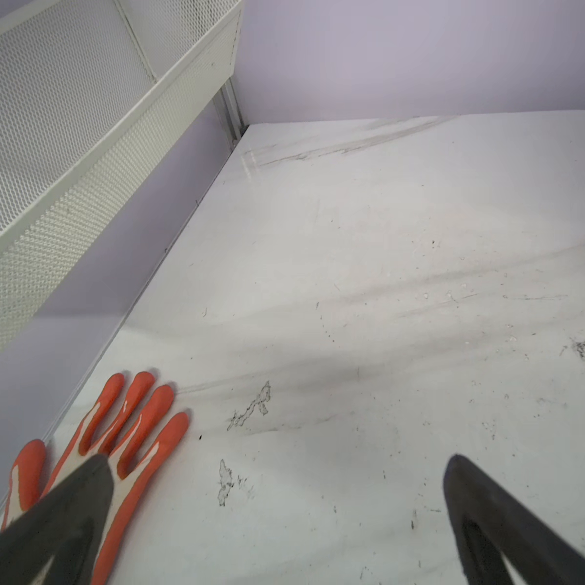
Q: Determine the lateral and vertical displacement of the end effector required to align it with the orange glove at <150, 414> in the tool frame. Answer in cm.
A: 10.3 cm left, 11.8 cm down
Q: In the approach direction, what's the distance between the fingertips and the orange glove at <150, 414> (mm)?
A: 135 mm
